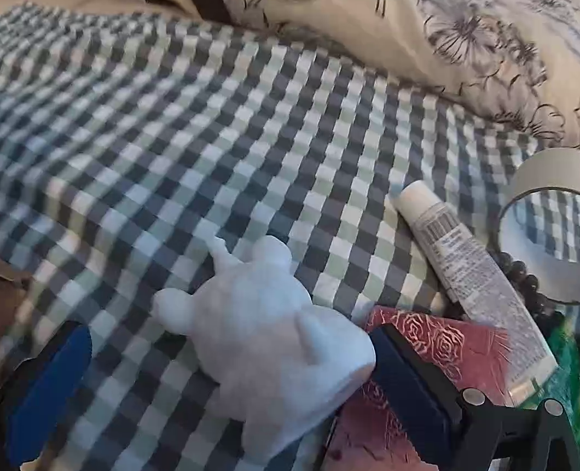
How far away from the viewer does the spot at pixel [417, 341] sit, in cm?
Around 11.7 cm.
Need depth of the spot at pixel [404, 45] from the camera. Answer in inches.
Around 7.6 in.
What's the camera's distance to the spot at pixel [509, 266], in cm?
Around 15.6 cm.
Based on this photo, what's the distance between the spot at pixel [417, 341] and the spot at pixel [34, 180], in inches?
Around 7.3 in.
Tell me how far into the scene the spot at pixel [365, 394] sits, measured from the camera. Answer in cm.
Around 10.8 cm.
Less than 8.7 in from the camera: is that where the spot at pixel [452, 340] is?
Yep.
